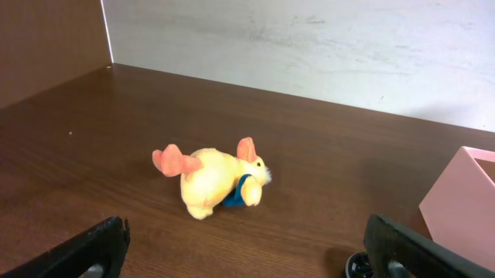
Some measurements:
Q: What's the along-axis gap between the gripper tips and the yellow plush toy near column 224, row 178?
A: around 16.1 centimetres
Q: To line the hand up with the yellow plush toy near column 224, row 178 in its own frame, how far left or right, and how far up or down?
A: left 2.7 centimetres / down 9.0 centimetres
